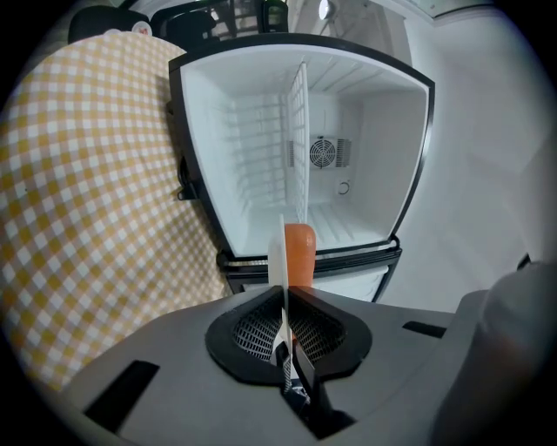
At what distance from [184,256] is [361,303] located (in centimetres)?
25.1

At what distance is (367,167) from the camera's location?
0.345m

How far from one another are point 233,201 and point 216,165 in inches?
4.00

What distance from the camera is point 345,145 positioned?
352 millimetres

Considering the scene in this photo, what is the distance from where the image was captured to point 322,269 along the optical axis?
0.906 feet

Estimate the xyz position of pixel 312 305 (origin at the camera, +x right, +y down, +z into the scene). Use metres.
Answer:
(0.020, 0.054, 0.075)

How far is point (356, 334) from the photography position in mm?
42

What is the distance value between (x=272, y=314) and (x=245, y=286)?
227mm

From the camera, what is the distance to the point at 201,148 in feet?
0.561

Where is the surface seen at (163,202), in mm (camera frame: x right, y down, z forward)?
(-176, -28, 158)

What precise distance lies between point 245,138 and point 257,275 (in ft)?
1.185

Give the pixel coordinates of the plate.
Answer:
[278,255]

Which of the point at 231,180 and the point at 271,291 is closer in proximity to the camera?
the point at 271,291

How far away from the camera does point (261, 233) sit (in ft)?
1.162

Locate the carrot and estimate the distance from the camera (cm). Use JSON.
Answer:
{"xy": [298, 252], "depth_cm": 13.1}

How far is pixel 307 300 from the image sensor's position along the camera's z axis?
0.082 metres

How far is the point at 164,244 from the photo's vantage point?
153mm

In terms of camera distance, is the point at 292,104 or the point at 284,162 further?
the point at 284,162

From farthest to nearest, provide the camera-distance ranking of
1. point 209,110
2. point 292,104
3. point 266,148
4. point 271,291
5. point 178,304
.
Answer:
point 266,148
point 292,104
point 209,110
point 178,304
point 271,291
